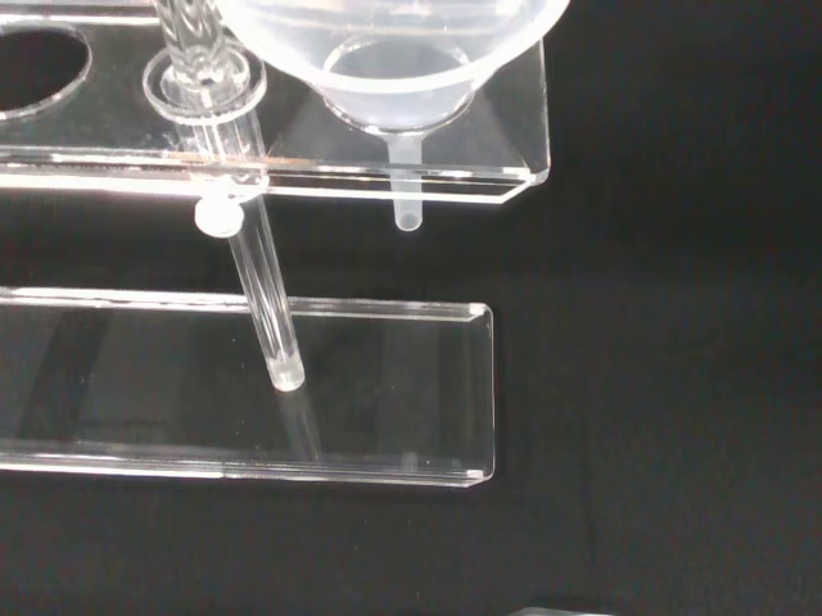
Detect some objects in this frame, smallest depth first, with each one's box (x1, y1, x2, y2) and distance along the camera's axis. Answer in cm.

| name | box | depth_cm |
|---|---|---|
| clear acrylic rack | [0, 0, 550, 488] | 22.3 |
| translucent plastic funnel | [217, 0, 569, 132] | 22.4 |

